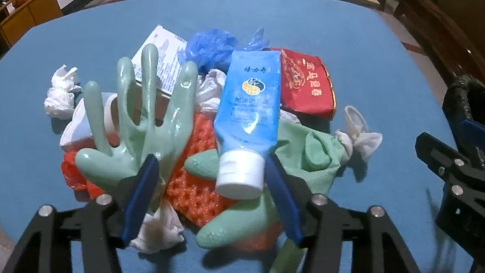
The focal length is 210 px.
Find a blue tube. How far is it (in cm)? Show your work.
Pixel: (246, 121)
Endpoints: (214, 122), (277, 126)
Apparent span = sqrt((277 - 214)^2 + (126 - 122)^2) = 63 px
True span: about 4.4 cm
Distance = focal length * true span / apparent span = 210 * 4.4 / 63 = 14.7 cm
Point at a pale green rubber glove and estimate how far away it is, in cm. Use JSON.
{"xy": [104, 166], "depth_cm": 9.9}
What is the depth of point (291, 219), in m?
0.069
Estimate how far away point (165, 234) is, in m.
0.115
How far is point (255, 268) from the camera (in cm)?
12.1
